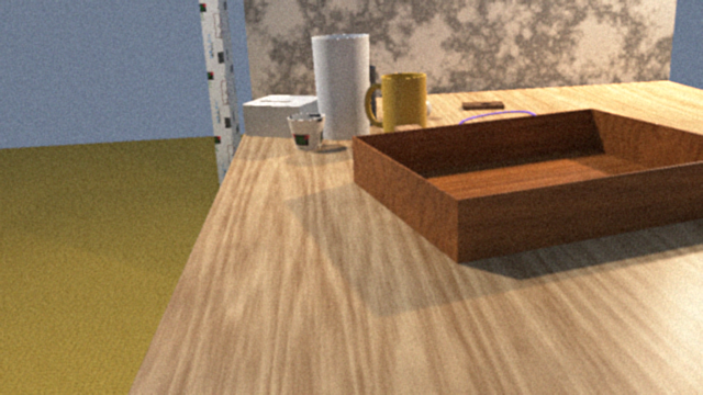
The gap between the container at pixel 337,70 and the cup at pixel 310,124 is 3 centimetres.
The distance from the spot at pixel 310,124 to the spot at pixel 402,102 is 14 centimetres.
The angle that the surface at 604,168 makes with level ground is 0 degrees.
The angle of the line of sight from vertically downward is 72 degrees.
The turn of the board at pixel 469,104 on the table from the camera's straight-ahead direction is 84 degrees.
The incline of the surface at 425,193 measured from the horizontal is 90 degrees.
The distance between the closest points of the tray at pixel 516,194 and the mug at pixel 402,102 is 14 centimetres.
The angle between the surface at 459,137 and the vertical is 0 degrees.
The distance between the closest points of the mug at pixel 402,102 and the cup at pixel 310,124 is 7 centimetres.
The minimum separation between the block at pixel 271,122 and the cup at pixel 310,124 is 4 centimetres.
